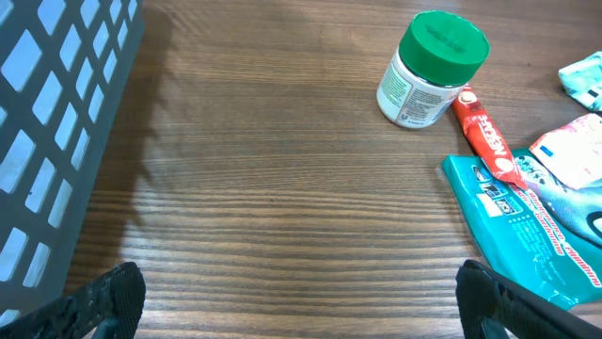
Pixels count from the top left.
### What's the distance between the gripper's fingertips and the small packet at pixel <480, 128> (metres)? No need to be exact. Return JSON.
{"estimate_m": 0.27}

